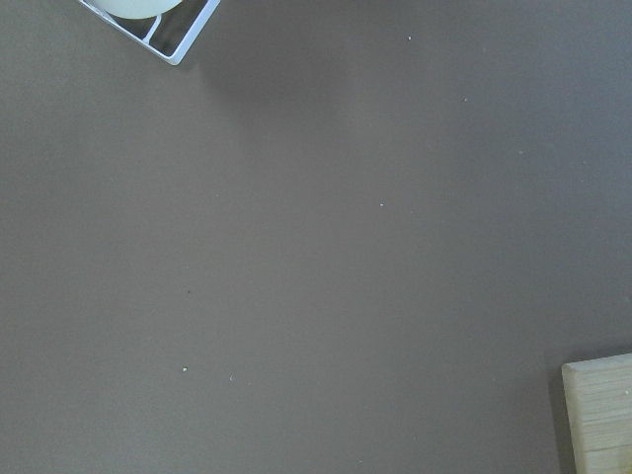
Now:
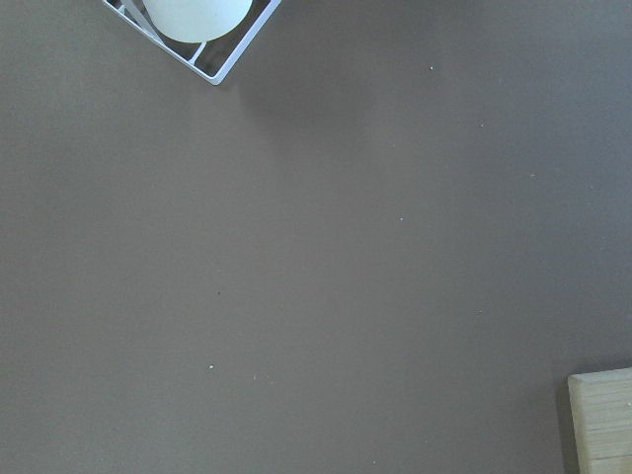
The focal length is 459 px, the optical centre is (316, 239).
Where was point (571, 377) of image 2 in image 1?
[565, 367]
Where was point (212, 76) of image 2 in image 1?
[170, 55]
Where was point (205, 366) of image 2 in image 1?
[178, 369]
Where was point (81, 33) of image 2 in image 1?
[25, 13]
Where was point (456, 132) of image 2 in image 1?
[438, 108]
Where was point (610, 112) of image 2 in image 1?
[604, 80]
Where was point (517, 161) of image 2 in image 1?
[505, 137]
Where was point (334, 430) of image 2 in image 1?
[316, 430]
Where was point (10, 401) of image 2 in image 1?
out of view
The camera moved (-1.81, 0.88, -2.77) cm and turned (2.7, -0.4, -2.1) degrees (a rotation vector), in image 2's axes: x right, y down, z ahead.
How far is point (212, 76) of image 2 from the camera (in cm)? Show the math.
Same point in image 1: (170, 55)
Lens distortion: small
Corrected for the turn = (170, 55) rotated by (-2.7, 0.4, 2.1) degrees = (182, 75)
Parallax in x = 182 - 212 = -30 px
Pixels from centre = 182 - 316 = -134 px
Depth = (focal length * move right - pixels from centre * move ahead) / parallax = (459 * (-1.81) - (-134) * (-2.77)) / (-30) = (-830.79 - 371.18) / (-30) = -1201.97 / (-30) = 40.1 cm
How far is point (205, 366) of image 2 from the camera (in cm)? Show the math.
Same point in image 1: (178, 369)
Lens distortion: small
Corrected for the turn = (178, 369) rotated by (-2.7, 0.4, 2.1) degrees = (174, 387)
Parallax in x = 174 - 205 = -31 px
Pixels from centre = 174 - 316 = -142 px
Depth = (focal length * move right - pixels from centre * move ahead) / parallax = (459 * (-1.81) - (-142) * (-2.77)) / (-31) = (-830.79 - 393.34) / (-31) = -1224.13 / (-31) = 39.5 cm
